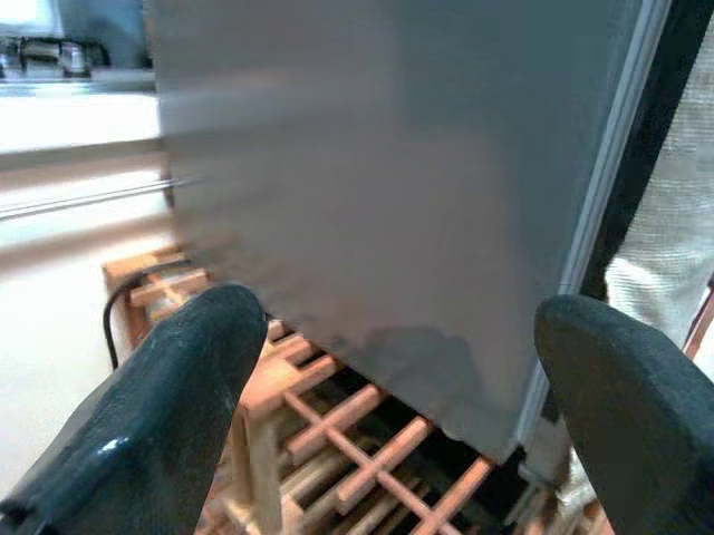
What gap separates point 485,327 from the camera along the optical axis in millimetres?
253

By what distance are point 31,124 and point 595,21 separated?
43.6 cm

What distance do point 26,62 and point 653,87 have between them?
59.7 centimetres

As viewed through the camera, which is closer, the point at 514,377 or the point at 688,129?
the point at 688,129

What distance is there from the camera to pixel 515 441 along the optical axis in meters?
0.263

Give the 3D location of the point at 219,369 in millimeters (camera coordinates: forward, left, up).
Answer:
(76, 24, -17)

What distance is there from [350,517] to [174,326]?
453 mm

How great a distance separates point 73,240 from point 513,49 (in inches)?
17.45

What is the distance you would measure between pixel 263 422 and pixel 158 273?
0.236 m

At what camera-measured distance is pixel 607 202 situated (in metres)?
0.191

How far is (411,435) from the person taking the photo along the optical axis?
30.4cm

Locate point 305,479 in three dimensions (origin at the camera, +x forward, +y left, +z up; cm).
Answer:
(46.0, 5.5, -21.3)

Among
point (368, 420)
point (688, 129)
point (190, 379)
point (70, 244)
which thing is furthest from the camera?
point (70, 244)

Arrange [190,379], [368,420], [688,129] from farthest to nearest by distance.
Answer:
[368,420] → [688,129] → [190,379]

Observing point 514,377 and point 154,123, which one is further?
point 154,123

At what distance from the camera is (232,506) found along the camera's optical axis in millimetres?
427

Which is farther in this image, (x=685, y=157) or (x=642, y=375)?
(x=685, y=157)

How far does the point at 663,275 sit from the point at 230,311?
19.3cm

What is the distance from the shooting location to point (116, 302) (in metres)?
0.483

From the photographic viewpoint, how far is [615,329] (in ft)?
0.258

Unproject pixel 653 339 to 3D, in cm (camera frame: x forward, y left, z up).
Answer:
(7.3, -4.8, -1.1)

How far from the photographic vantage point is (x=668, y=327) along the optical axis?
0.212 metres

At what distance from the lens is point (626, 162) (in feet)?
0.595
